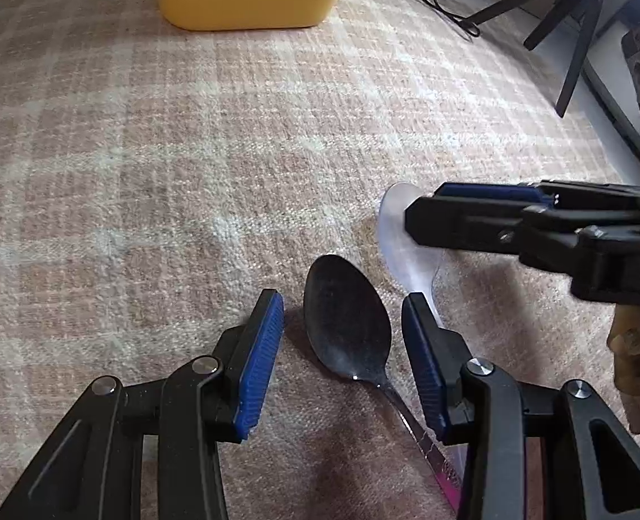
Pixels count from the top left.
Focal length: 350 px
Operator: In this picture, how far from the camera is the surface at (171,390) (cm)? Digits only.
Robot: 7.2
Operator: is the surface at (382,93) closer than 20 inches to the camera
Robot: yes
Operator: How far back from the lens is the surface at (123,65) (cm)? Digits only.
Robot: 14.4
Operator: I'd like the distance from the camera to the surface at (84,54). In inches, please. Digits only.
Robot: 5.4
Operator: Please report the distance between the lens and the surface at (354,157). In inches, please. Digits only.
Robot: 6.7
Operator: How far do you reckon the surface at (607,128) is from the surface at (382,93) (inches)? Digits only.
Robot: 17.5
